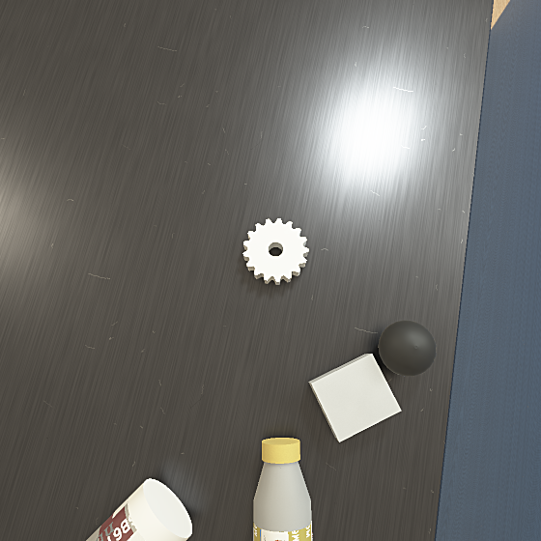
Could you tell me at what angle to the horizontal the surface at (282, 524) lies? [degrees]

1

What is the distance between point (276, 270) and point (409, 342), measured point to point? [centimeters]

12

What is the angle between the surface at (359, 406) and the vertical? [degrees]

90

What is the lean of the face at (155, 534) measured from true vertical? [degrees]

78

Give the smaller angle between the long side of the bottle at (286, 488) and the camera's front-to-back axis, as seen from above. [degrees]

1

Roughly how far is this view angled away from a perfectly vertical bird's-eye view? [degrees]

12

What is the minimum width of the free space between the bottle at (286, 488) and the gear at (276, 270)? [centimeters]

13

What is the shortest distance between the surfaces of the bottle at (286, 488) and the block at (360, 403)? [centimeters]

3

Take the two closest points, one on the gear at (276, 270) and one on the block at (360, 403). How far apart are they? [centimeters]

9

